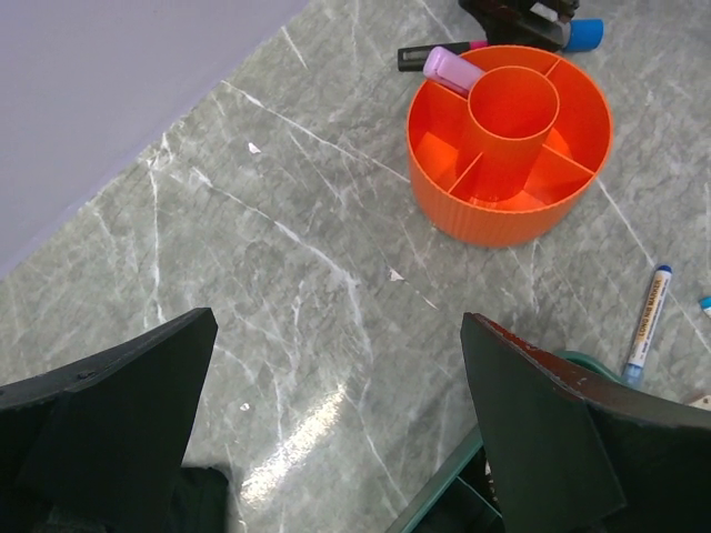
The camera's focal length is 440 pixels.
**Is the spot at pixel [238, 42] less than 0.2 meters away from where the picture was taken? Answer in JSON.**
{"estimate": false}

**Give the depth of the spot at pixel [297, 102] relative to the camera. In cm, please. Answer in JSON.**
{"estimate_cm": 45.7}

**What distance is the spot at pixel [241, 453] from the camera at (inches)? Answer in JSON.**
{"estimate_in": 14.7}

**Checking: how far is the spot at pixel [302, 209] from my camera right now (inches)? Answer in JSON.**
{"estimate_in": 16.8}

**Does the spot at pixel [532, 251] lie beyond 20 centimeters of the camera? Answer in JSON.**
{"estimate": true}

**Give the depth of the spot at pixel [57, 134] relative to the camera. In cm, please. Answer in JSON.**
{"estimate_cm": 38.6}

